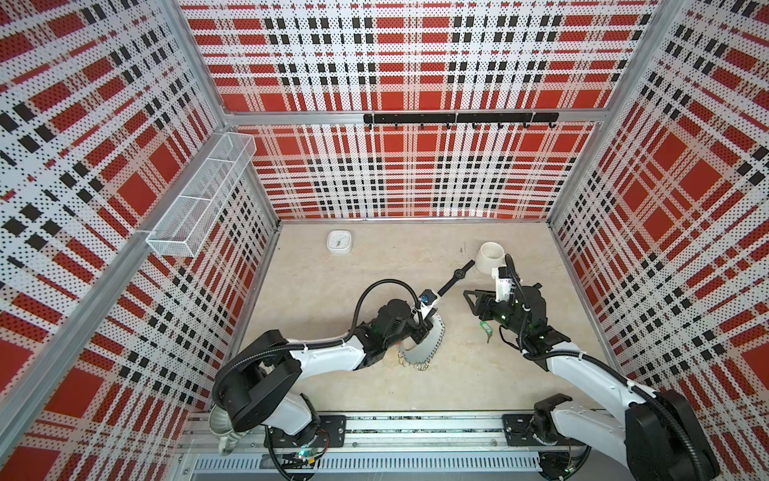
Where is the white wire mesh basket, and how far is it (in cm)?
(178, 233), 69.0 cm
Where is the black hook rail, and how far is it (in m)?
(449, 119), 0.920 m
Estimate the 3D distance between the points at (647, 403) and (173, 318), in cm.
98.4
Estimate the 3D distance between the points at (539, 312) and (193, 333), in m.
0.889
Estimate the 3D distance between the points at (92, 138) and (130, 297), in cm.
31.6
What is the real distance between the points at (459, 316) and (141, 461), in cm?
85.6
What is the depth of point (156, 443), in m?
0.671
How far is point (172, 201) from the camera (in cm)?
69.2
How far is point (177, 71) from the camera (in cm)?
76.1
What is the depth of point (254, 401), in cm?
42.6
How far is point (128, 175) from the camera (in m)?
0.616
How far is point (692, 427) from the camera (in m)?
0.414
